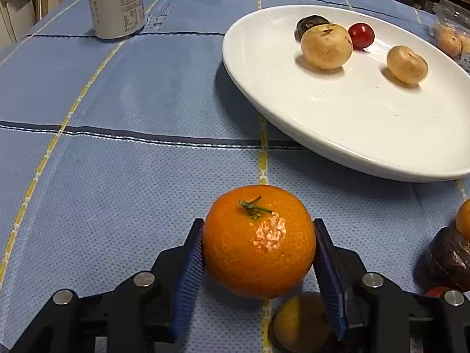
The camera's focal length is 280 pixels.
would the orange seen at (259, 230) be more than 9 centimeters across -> no
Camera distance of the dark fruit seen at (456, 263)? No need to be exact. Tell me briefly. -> 11 centimeters.
